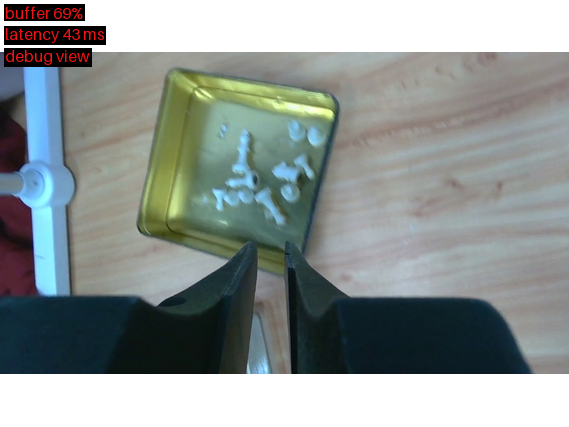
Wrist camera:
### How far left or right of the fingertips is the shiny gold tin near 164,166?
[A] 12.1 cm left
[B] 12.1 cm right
[A] 12.1 cm left

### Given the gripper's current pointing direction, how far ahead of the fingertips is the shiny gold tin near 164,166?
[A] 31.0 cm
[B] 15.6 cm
[B] 15.6 cm

